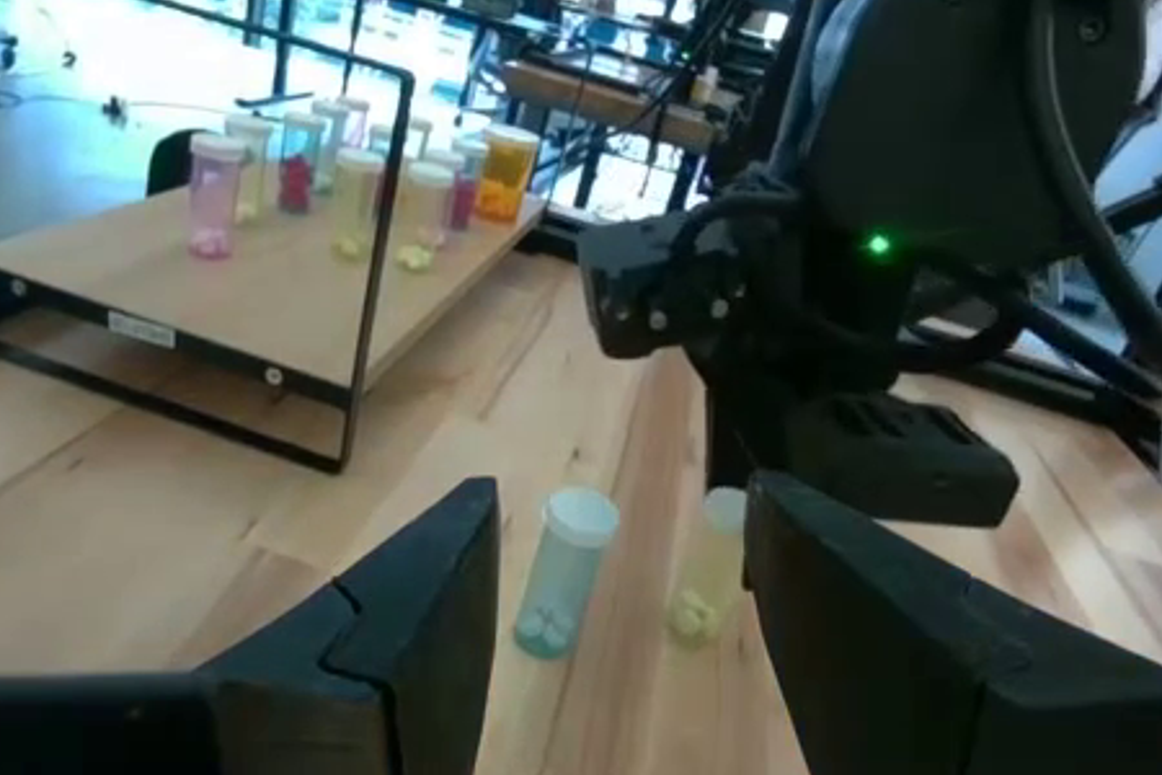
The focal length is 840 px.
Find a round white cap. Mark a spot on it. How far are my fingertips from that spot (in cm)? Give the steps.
Where the fingertips would meet: pixel (623, 515), depth ≈ 11.0 cm
Round white cap: pixel (579, 512), depth ≈ 30.2 cm
Forward = object depth - fingertip depth = 30.2 - 11.0 = 19.2 cm
Right of the fingertips ≈ 0.2 cm
Down from the fingertips ≈ 3.3 cm
Straight-line distance = √(forward² + right² + down²) = √(19.2² + 0.2² + 3.3²) = 19.5 cm
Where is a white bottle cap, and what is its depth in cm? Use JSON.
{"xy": [218, 148], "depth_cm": 47.7}
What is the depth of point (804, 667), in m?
0.087
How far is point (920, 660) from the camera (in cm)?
6.5
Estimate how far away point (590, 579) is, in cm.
30.9
